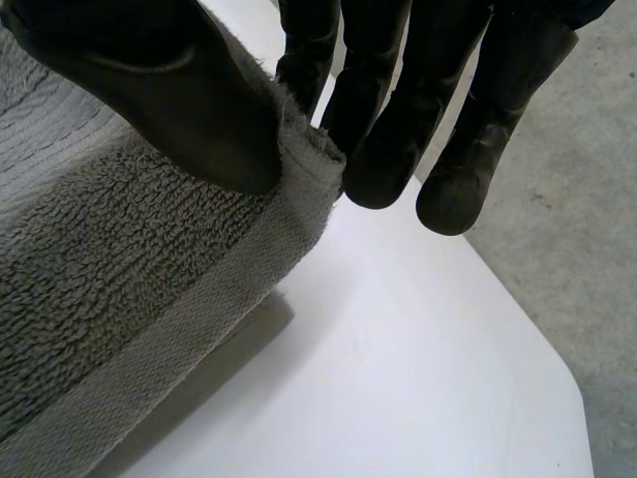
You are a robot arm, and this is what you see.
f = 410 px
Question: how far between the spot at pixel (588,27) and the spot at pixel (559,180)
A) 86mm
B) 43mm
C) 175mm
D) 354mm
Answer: C

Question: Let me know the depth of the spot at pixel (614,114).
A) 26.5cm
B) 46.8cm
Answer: B

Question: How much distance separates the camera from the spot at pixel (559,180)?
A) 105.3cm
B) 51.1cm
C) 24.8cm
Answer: B

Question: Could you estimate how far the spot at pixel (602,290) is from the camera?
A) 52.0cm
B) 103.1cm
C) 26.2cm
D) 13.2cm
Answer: A

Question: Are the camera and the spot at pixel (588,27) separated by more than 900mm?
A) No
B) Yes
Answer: A

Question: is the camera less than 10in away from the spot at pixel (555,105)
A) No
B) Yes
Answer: A

